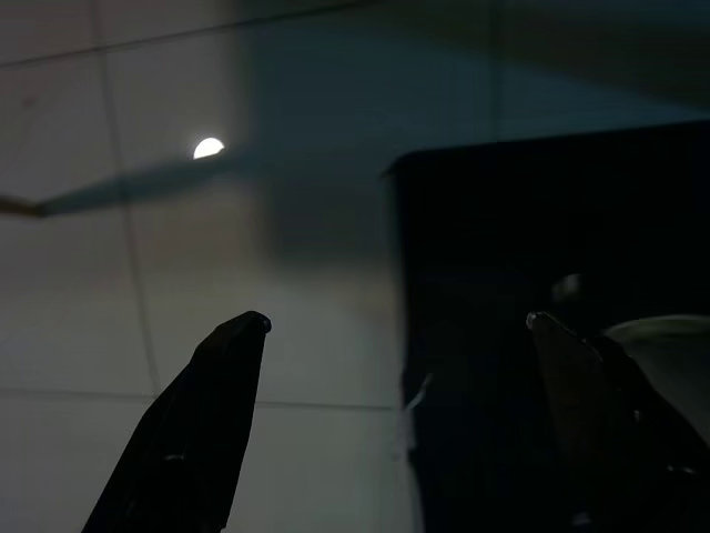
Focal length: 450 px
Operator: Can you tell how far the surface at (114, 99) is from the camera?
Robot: 27.9 inches.
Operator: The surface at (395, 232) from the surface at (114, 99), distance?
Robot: 19.3 inches.
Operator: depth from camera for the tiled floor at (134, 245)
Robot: 29.4 inches.
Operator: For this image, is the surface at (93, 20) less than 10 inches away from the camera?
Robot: Nope.
